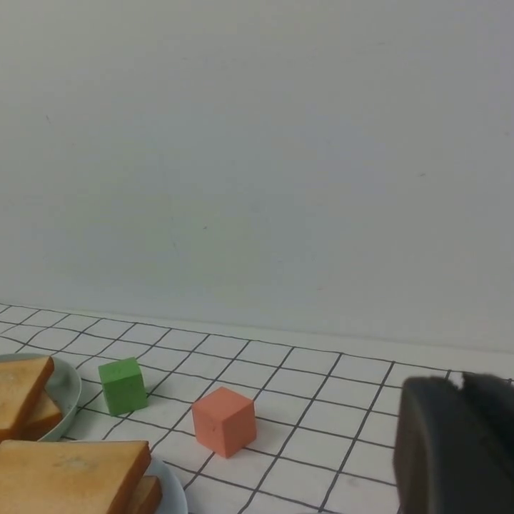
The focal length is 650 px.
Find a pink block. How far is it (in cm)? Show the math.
Position in the image: (223, 411)
Edges: (196, 439), (253, 404)
Span in pixels = sqrt((253 - 196)^2 + (439 - 404)^2) = 67 px
Physical span ≈ 5.6 cm
Depth = focal length * physical span / span in pixels = 650 * 5.6 / 67 = 54.3 cm
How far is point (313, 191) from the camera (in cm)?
61.6
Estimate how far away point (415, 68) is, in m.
0.54
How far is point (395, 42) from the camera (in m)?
0.53
